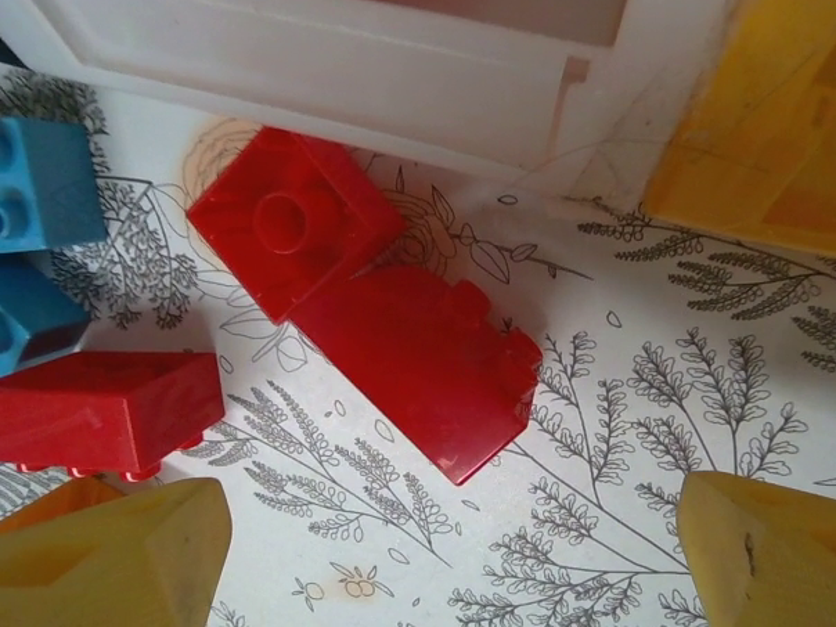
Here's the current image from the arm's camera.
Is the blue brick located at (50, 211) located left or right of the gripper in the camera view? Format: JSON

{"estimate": "left"}

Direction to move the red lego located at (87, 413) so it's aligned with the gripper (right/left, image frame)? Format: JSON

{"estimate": "right"}

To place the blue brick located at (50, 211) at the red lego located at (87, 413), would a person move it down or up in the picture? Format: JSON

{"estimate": "down"}

